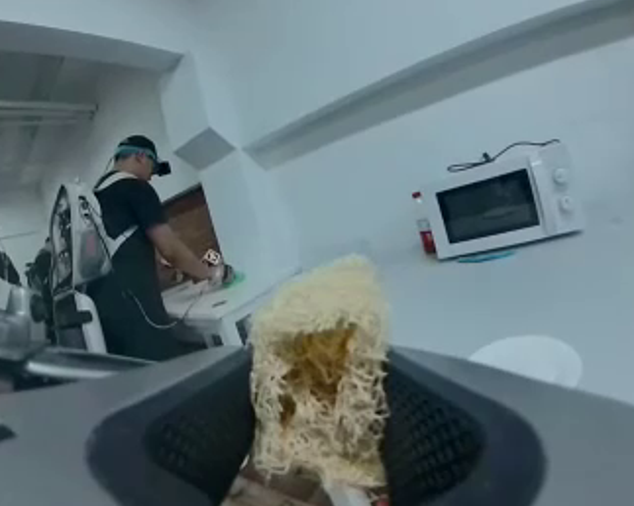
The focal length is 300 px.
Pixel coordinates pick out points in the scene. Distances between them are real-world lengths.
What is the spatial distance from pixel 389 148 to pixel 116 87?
2.70 m

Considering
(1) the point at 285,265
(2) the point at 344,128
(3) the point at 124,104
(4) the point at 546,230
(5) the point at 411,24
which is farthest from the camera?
(3) the point at 124,104

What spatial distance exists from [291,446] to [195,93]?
1.77 metres

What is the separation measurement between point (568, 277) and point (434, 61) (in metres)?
1.01

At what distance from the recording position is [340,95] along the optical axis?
122.5cm

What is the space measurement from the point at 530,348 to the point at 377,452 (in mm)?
388

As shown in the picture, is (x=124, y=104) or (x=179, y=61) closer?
(x=179, y=61)

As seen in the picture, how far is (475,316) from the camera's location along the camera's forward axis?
52.1 centimetres

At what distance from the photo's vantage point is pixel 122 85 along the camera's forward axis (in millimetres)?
2195

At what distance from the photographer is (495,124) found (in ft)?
3.47

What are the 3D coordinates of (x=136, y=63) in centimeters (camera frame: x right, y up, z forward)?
(-107.4, 107.8, 135.1)

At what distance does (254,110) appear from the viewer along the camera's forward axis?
147.5 centimetres

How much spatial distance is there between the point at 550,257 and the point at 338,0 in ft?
4.47

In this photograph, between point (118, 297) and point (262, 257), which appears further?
point (262, 257)

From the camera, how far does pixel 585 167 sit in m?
0.92

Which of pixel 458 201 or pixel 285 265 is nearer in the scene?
pixel 458 201

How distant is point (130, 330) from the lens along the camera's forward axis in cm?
101.8

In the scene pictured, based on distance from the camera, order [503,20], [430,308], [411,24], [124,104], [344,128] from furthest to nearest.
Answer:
1. [124,104]
2. [344,128]
3. [411,24]
4. [503,20]
5. [430,308]

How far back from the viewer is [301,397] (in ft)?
0.34

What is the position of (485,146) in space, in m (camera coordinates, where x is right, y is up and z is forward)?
(0.720, 0.431, 1.105)

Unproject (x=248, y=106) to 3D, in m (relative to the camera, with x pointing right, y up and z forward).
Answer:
(-0.383, 0.802, 1.486)

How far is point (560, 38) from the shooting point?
0.81 meters

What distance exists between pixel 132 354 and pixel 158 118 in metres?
1.83
